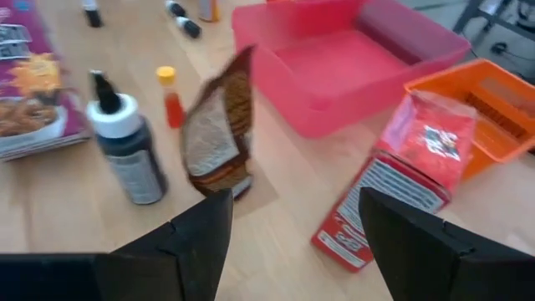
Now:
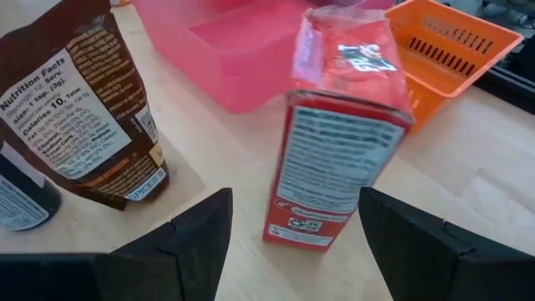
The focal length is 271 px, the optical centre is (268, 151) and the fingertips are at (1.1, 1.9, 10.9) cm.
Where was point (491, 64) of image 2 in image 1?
out of view
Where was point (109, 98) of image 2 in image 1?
[232, 120]
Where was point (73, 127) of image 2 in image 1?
[207, 139]
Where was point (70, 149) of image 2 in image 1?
[200, 154]
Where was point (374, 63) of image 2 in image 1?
[445, 149]
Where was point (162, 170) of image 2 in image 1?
[249, 178]
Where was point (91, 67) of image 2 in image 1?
[229, 98]
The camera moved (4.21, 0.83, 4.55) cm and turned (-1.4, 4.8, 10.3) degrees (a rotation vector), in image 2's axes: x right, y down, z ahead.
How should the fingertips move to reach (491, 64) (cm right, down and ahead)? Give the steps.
Match in image 1: out of view, so can't triangulate
Depth ~ 22.3 cm
Right of the camera ~ 18.5 cm
Down from the camera ~ -7.2 cm
From the fingertips = (right, down, depth) - fingertips = (18.5, -7.2, 22.3) - (1.1, 1.9, 10.9) = (17.4, -9.1, 11.4) cm
Would the fingertips close on that exact spot? no
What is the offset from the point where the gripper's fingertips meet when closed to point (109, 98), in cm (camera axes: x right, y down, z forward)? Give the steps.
Match in image 1: (232, 120)
Lens distortion: small
Corrected for the turn = (232, 120) rotated by (1.4, -4.8, -10.3) degrees = (203, 122)
Parallax in x = 203 - 109 = 94 px
Pixels from centre = 203 - 268 = -65 px
Depth = (focal length * move right - pixels from centre * move ahead) / parallax = (271 * 4.21 - (-65) * 4.55) / 94 = (1140.91 - (-295.75)) / 94 = 1436.66 / 94 = 15.3 cm
Right of the camera ~ -9.1 cm
Down from the camera ~ -3.1 cm
From the fingertips = (right, down, depth) - fingertips = (-9.1, -3.1, 15.3) - (1.1, 1.9, 10.9) = (-10.2, -5.0, 4.4) cm
Would the fingertips close on that exact spot? no
